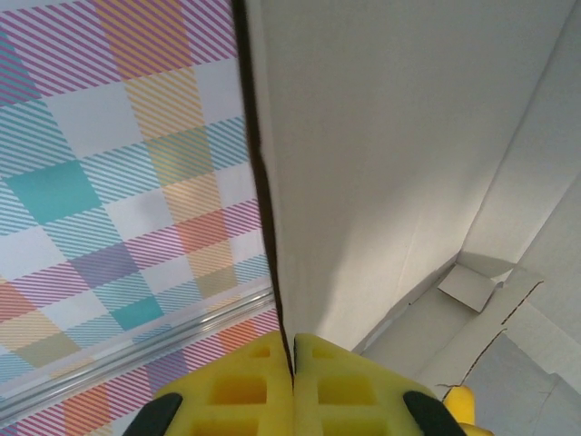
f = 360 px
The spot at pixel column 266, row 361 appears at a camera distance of 75 mm.
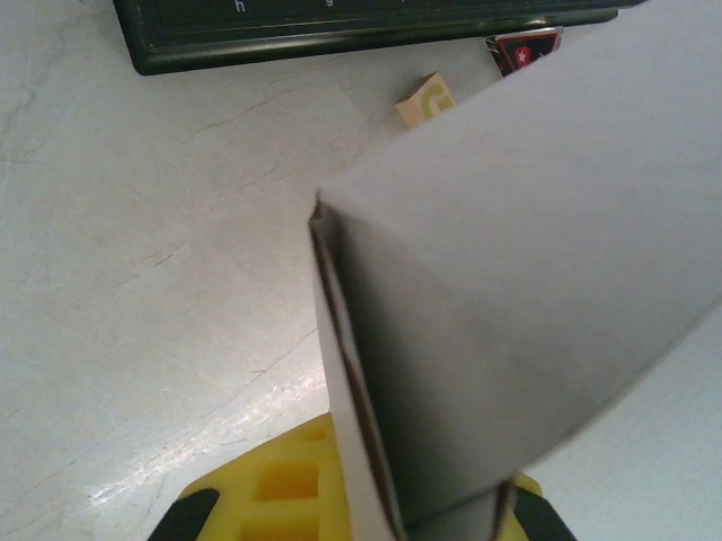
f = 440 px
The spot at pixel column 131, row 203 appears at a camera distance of 197 mm.
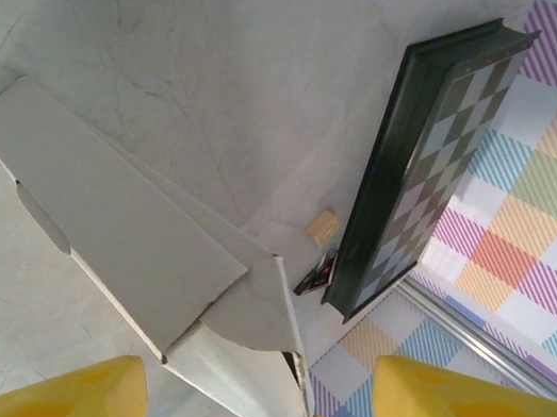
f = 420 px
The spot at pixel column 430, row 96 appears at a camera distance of 357 mm.
